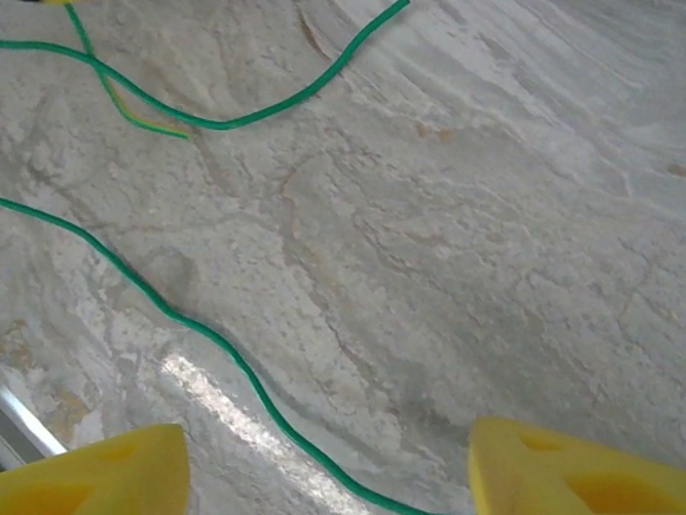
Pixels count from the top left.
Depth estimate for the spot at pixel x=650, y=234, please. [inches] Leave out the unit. 6.1
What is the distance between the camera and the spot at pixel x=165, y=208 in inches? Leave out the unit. 7.9
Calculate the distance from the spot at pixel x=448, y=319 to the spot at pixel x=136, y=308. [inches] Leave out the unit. 4.5
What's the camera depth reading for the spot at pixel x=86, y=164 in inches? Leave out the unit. 8.5
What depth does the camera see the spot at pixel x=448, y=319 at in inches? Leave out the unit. 6.6
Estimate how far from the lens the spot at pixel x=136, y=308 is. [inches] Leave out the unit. 7.8
